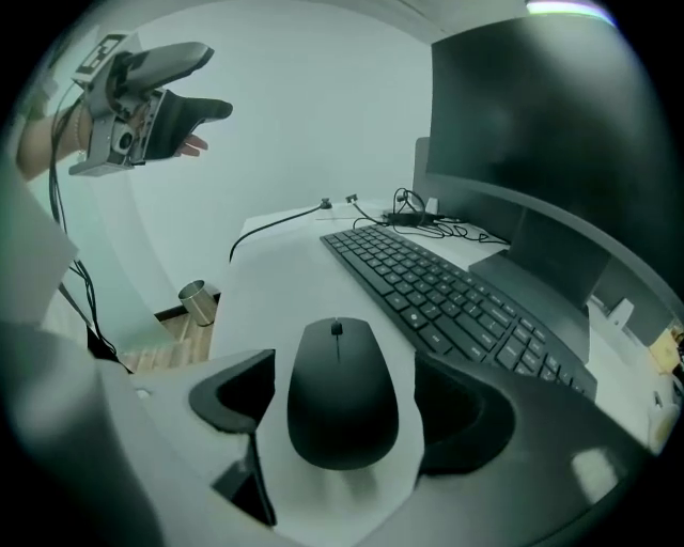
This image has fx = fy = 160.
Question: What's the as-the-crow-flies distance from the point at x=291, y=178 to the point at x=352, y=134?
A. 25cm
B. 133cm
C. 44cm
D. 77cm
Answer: C

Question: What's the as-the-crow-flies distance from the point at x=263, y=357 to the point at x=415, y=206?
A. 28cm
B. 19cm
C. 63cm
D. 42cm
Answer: C

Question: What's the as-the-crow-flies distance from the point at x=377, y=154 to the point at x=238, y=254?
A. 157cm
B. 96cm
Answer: B

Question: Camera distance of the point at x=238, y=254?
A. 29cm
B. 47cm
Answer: A

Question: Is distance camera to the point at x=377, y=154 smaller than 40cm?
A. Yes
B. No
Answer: B

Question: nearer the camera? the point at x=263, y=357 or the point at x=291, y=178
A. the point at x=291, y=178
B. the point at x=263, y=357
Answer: B

